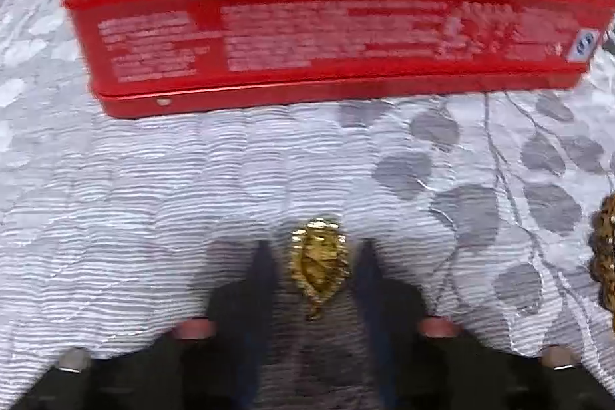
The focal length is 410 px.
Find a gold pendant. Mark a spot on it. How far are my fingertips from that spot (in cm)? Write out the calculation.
Where the fingertips would meet: at (314, 253), depth ≈ 13.1 cm
Gold pendant: at (317, 264), depth ≈ 11.8 cm
Ahead = object depth - fingertip depth = 11.8 - 13.1 = -1.3 cm
Right of the fingertips ≈ 0.1 cm
Down from the fingertips ≈ 0.0 cm
Distance = √(ahead² + right² + down²) = √((-1.3)² + 0.1² + 0.0²) = 1.3 cm
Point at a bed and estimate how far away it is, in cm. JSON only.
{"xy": [49, 200], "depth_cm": 12.9}
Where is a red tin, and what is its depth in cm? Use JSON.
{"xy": [335, 40], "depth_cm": 14.3}
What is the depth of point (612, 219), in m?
0.129
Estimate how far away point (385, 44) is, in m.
0.148
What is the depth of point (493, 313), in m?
0.114
